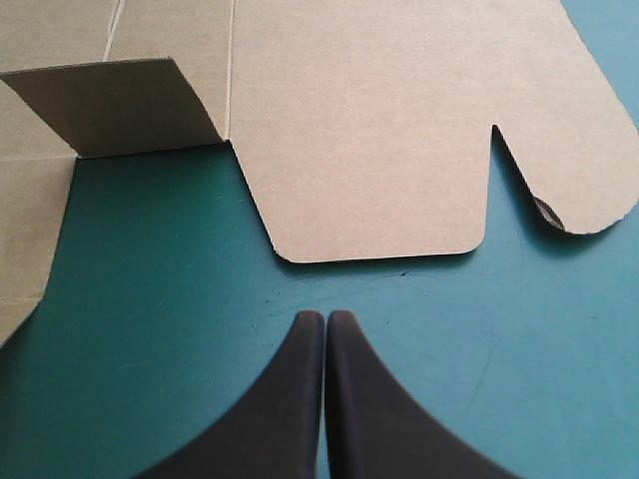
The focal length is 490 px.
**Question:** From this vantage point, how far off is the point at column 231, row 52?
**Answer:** 15 inches

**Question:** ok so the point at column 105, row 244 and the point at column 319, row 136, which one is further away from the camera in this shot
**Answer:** the point at column 319, row 136

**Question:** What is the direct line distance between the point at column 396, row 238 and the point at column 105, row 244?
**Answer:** 7 inches

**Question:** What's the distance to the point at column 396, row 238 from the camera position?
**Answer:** 12 inches

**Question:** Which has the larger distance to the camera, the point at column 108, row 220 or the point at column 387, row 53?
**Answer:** the point at column 387, row 53

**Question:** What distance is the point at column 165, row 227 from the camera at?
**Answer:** 12 inches

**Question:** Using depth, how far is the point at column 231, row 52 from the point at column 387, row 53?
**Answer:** 5 inches

